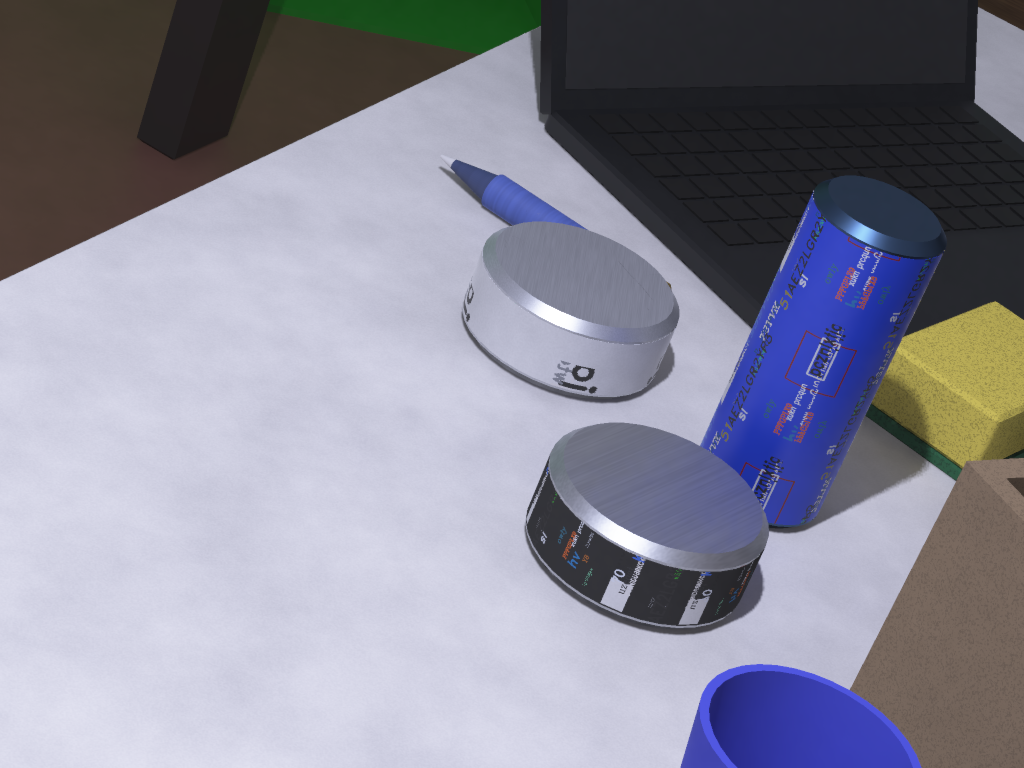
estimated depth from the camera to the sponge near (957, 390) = 1106 millimeters.
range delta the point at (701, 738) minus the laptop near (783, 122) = -563 millimeters.
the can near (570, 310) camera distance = 1055 millimeters.
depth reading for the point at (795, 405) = 1003 millimeters.
